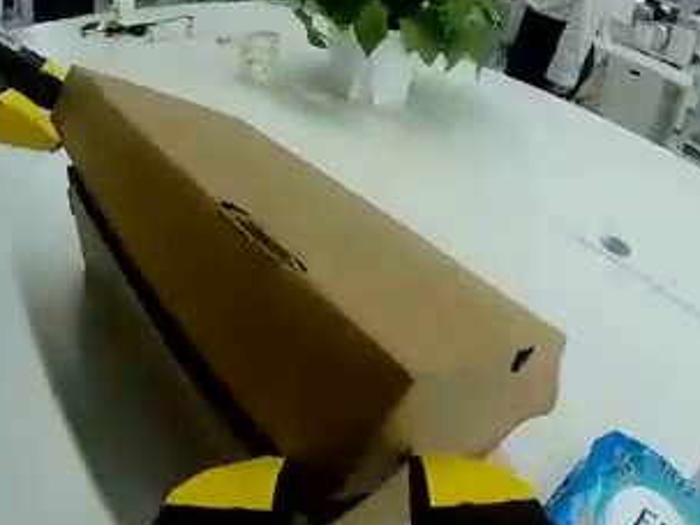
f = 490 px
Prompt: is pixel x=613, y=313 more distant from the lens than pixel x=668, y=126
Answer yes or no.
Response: no

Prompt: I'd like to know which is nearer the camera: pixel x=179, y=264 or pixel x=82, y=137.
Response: pixel x=179, y=264

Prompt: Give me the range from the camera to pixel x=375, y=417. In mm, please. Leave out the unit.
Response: 101

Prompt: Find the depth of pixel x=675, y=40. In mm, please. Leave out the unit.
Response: 3927

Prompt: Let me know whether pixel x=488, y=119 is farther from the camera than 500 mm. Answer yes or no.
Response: yes

